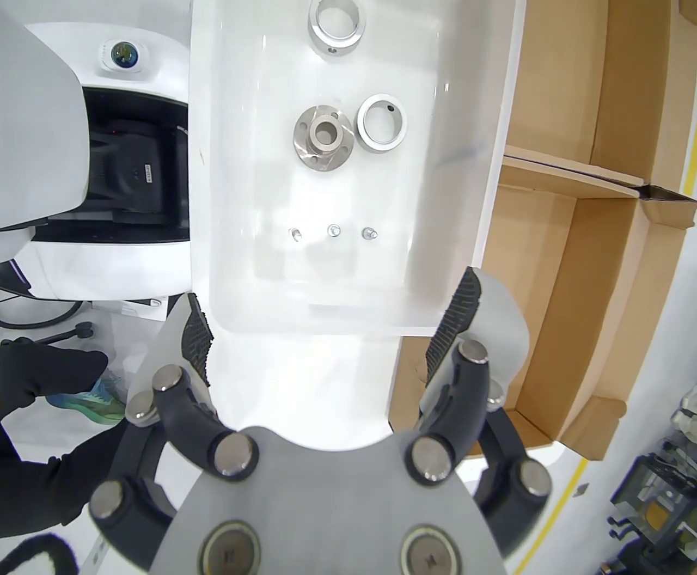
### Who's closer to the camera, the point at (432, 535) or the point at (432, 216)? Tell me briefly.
The point at (432, 535), by the look of it.

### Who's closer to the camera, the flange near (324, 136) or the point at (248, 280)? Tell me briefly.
The flange near (324, 136), by the look of it.

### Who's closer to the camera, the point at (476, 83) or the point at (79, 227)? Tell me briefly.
The point at (476, 83), by the look of it.

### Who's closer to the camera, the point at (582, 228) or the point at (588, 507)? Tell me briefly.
The point at (582, 228), by the look of it.

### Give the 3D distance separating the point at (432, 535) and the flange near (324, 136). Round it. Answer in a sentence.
It's about 25 centimeters.

